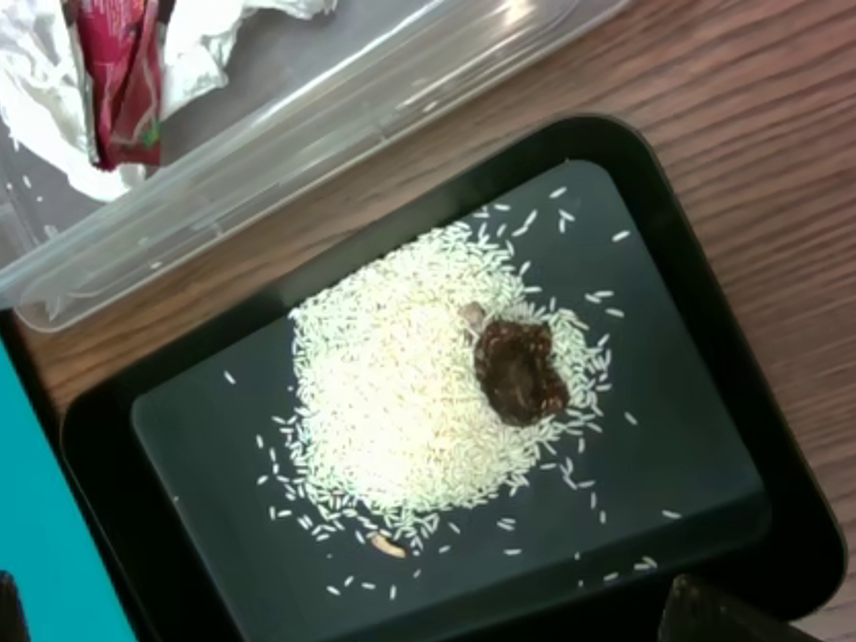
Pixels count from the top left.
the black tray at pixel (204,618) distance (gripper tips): 26 centimeters
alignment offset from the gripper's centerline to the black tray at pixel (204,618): 7 centimeters to the left, 18 centimeters down
